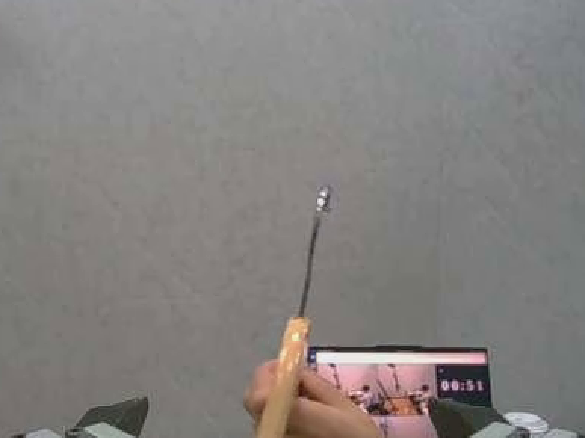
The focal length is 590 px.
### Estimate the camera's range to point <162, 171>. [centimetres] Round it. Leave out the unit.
123

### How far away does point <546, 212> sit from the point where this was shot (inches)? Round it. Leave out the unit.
51

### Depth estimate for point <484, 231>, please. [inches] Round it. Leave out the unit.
50

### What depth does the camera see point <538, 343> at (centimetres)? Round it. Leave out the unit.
127

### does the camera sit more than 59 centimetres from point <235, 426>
yes

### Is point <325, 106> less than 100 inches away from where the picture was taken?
yes

